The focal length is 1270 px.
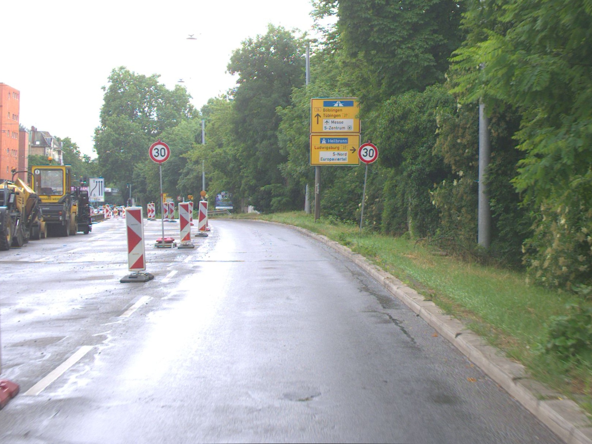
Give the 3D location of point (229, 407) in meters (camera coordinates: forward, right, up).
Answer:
(8.91, -0.46, -1.29)

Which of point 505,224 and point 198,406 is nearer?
point 198,406

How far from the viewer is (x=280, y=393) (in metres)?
9.49

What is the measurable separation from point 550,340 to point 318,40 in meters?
65.8

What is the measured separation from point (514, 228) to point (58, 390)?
23305 millimetres

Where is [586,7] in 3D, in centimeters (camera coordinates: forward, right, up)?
(1113, 255, 187)

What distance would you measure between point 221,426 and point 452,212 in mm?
28442

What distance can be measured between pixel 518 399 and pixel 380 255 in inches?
660

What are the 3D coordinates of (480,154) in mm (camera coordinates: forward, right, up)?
(32620, 4761, 1719)

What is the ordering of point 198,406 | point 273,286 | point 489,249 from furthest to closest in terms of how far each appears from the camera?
point 489,249
point 273,286
point 198,406

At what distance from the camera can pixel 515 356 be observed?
10.6m

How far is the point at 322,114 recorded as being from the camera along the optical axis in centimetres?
6710

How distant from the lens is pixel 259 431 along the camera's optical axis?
7975 mm

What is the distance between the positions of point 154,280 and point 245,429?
13662 mm

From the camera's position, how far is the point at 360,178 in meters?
63.9

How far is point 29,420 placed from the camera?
8.61m

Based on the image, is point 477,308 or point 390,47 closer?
point 477,308

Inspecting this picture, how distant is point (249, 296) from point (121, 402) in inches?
346

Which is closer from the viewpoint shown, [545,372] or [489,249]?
[545,372]

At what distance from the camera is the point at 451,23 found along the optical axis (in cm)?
4578

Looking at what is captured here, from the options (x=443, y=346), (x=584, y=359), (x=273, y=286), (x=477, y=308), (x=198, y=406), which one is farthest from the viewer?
(x=273, y=286)

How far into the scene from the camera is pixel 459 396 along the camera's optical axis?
9.35 meters

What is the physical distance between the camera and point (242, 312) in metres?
15.5
